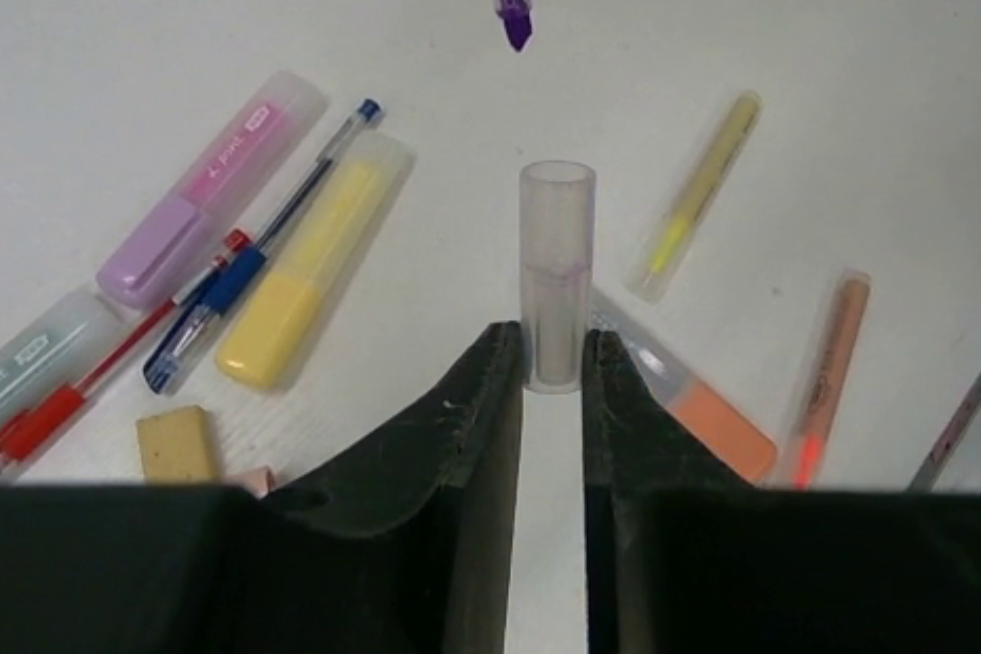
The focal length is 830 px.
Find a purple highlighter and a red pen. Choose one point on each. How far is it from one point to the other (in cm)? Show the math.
Purple highlighter: at (188, 222), depth: about 32.1 cm
Red pen: at (20, 439), depth: about 28.9 cm
Gap across the image: about 9.0 cm
Depth gap = 32.1 - 28.9 = 3.2 cm
Distance = sqrt(gap across the image^2 + depth gap^2) = sqrt(9.0^2 + 3.2^2) = 9.6 cm
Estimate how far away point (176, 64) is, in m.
0.362
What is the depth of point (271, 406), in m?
0.315
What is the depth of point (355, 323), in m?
0.332
